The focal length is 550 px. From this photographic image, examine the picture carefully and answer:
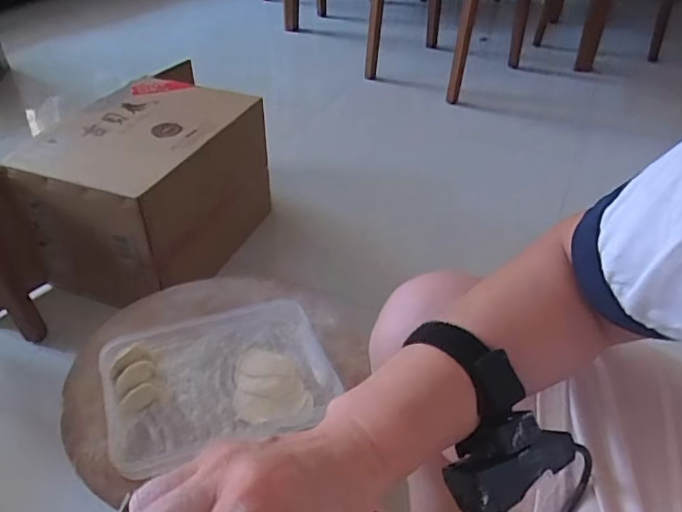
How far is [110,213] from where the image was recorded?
0.918 meters

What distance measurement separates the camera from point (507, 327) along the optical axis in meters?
0.315

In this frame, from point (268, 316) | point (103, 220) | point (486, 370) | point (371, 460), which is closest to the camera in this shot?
point (371, 460)

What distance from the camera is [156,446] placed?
0.654 metres

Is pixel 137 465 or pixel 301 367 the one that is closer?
pixel 137 465

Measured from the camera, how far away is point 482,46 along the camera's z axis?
2.394 m

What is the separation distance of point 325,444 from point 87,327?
0.980 metres

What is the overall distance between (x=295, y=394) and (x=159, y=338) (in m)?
0.209

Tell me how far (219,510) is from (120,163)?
1.000 m

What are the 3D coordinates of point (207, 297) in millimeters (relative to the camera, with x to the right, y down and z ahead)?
(-210, 66, 855)

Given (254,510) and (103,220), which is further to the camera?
(103,220)

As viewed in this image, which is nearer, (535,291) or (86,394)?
(535,291)

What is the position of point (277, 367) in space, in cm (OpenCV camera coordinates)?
(-8.5, 14.9, 73.0)

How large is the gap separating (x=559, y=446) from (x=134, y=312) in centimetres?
68.1

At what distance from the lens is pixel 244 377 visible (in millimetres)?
718

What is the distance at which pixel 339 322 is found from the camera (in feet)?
2.721

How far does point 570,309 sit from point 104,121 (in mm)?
997

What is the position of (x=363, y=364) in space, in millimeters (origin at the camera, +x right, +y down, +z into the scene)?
(31, 152, 769)

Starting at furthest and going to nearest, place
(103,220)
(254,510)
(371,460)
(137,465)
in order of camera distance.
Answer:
(103,220) → (137,465) → (371,460) → (254,510)

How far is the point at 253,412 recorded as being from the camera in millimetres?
675

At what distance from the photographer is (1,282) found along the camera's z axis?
2.966 ft

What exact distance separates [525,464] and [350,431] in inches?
4.04

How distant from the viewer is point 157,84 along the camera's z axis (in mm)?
1261
